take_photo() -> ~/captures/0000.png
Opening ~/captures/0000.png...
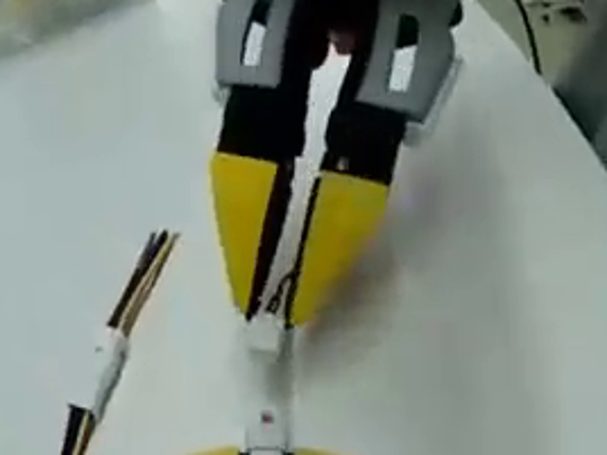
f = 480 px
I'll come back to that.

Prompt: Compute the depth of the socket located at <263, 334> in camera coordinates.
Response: Around 14.3 centimetres

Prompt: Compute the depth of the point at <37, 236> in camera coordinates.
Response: Around 23.3 centimetres

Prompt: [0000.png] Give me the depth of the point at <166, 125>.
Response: Around 30.7 centimetres

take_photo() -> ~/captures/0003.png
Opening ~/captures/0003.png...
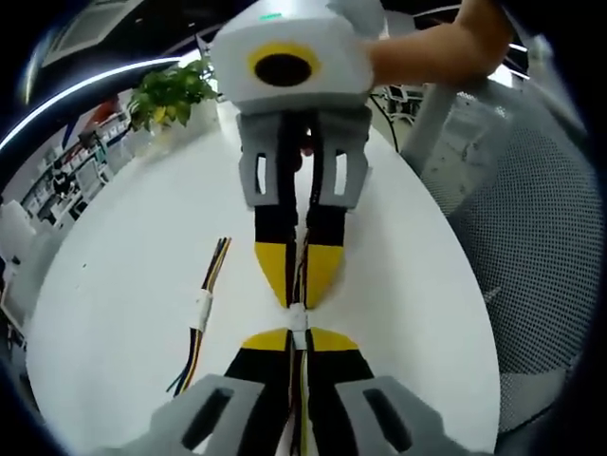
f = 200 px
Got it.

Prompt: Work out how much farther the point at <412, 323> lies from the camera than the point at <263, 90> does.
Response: Around 3.4 centimetres

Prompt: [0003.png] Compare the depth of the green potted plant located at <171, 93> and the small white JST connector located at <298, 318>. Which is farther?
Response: The green potted plant

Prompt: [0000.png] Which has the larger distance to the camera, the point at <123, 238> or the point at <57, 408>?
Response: The point at <123, 238>

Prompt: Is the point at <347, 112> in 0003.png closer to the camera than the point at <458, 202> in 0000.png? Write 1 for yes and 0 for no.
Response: 1

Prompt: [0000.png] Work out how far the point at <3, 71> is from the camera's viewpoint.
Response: Around 50.2 centimetres

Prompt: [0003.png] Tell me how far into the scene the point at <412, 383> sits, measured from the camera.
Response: Around 8.6 centimetres

